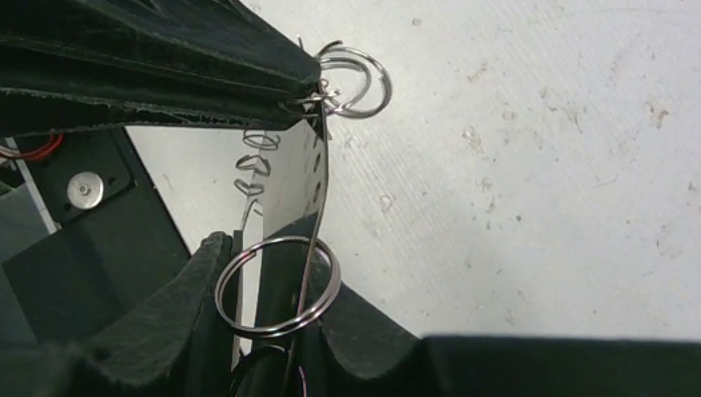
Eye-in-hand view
pixel (610, 8) observed depth: 46.3 cm
viewer distance to pixel (406, 44): 45.5 cm
line length pixel (610, 8) to pixel (589, 107): 8.0 cm
dist pixel (474, 92) to pixel (406, 44): 6.3 cm
